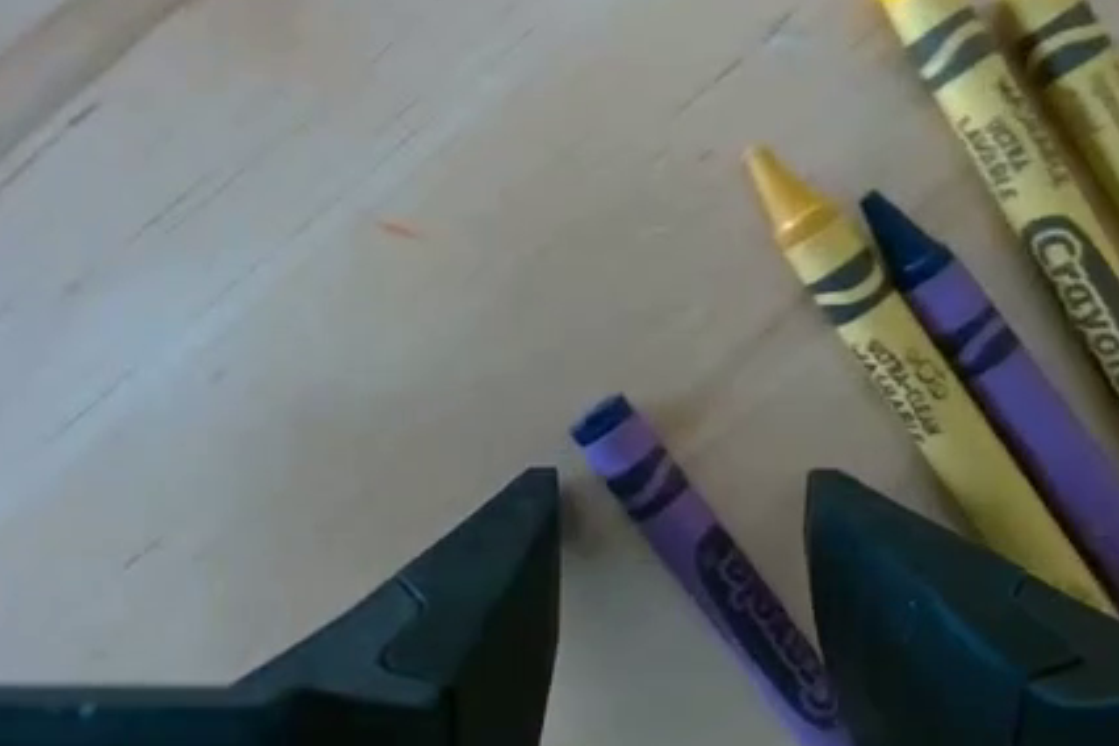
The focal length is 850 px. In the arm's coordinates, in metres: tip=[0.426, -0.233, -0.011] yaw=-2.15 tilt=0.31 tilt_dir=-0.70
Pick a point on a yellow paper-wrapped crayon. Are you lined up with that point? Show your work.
Yellow paper-wrapped crayon: pixel (826, 250)
Going straight down, the gripper lands at: (690, 515)
Error right in the picture ≈ 0.015 m
Error up in the picture ≈ 0.034 m
Picture right, in the arm's axes = (cos(yaw), sin(yaw)) = (cos(-2.15), sin(-2.15)) = (-0.547, -0.837)
Picture up, in the arm's axes = (-sin(yaw), cos(yaw)) = (0.837, -0.547)
Move = error right × picture right + error up × picture up = 0.015 × (-0.547, -0.837) + 0.034 × (0.837, -0.547) = (0.020, -0.031) m
Target = tip + move = (0.426, -0.233) + (0.020, -0.031) = (0.446, -0.264) m
Length of the move = √(0.020² + (-0.031)²) = 0.037 m
Lined up (within 0.02 m)? 0.037 ≥ 0.02, so no
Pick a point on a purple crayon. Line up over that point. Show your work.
Purple crayon: pixel (626, 455)
Going straight down, the gripper lands at: (690, 515)
Error right in the picture ≈ -0.008 m
Error up in the picture ≈ 0.009 m
Picture right, in the arm's axes = (cos(yaw), sin(yaw)) = (cos(-2.15), sin(-2.15)) = (-0.547, -0.837)
Picture up, in the arm's axes = (-sin(yaw), cos(yaw)) = (0.837, -0.547)
Move = error right × picture right + error up × picture up = -0.008 × (-0.547, -0.837) + 0.009 × (0.837, -0.547) = (0.012, 0.002) m
Target = tip + move = (0.426, -0.233) + (0.012, 0.002) = (0.438, -0.231) m
Length of the move = √(0.012² + 0.002²) = 0.012 m
Lined up to begin with (within 0.02 m)? 0.012 < 0.02, so yes
